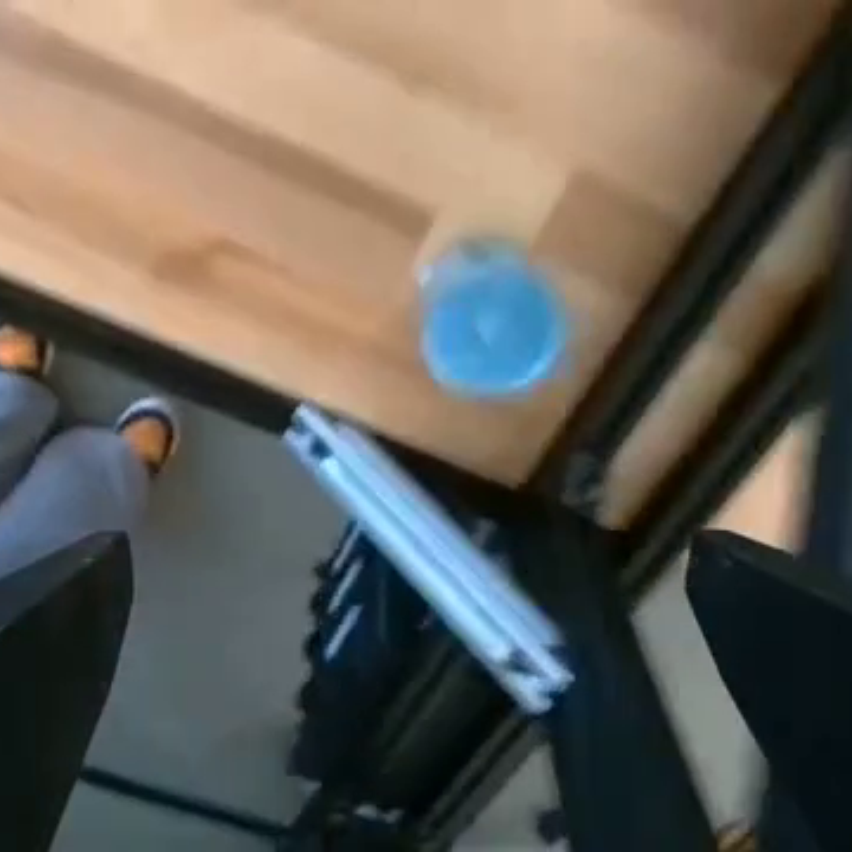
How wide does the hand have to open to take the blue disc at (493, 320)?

51 millimetres

